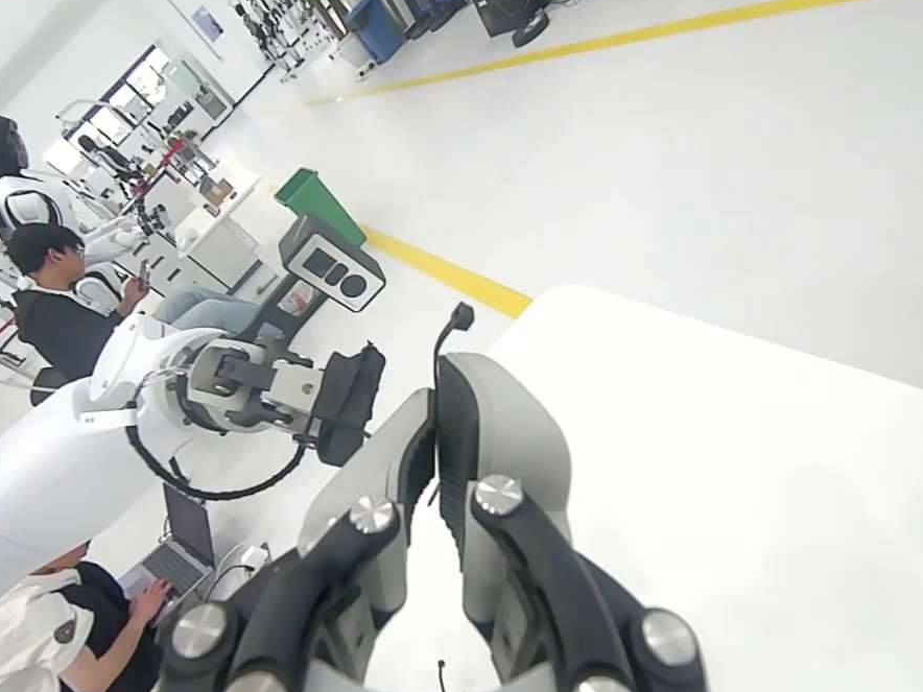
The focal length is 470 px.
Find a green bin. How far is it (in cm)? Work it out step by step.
Location: (303, 195)
Edges: (288, 180), (365, 237)
Span in pixels = √((365 − 288)² + (237 − 180)²) = 96 px
Actual span ≈ 49.3 cm
Distance from the camera = focal length × actual span ÷ span in pixels = 470 × 49.3 ÷ 96 = 241.4 cm
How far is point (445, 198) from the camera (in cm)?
246.2
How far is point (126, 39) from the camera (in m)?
5.085
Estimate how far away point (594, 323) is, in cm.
51.6
